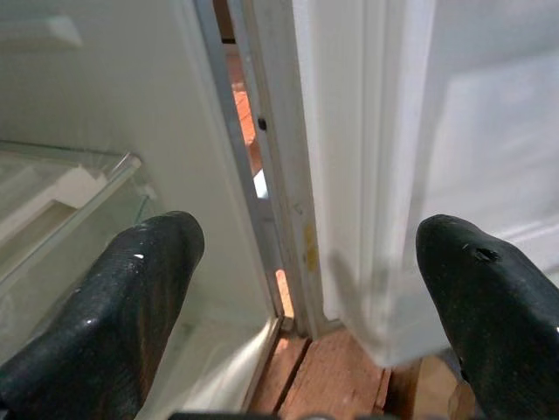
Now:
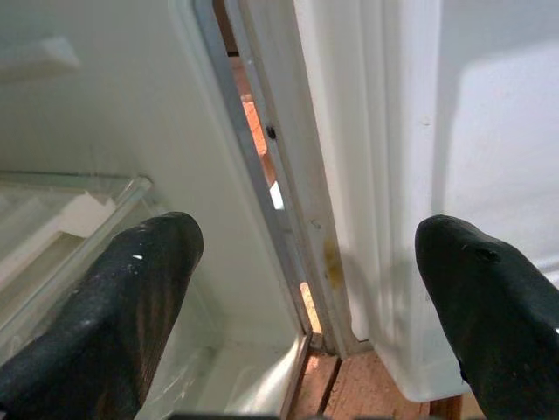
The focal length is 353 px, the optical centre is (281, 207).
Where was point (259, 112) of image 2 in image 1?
[252, 104]
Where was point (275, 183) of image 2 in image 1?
[260, 172]
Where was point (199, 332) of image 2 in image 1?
hidden
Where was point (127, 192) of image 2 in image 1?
[119, 168]
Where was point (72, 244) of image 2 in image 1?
[64, 213]
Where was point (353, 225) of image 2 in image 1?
[329, 214]
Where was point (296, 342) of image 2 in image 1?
[268, 323]
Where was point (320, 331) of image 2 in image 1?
[292, 315]
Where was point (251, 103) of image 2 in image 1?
[242, 93]
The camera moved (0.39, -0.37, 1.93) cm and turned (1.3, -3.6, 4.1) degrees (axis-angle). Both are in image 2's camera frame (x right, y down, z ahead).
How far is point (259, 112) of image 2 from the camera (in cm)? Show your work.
Same point in image 1: (252, 104)
Lens distortion: small
Corrected for the turn = (252, 104) rotated by (-1.3, 3.6, -4.1) degrees = (267, 115)
Parallax in x = 267 - 259 = 8 px, too small to triangulate
Depth by eye ~ 20.9 cm
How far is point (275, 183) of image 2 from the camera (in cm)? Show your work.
Same point in image 1: (260, 172)
Lens distortion: small
Corrected for the turn = (260, 172) rotated by (-1.3, 3.6, -4.1) degrees = (280, 181)
Parallax in x = 280 - 275 = 5 px, too small to triangulate
Depth by eye ~ 25.5 cm
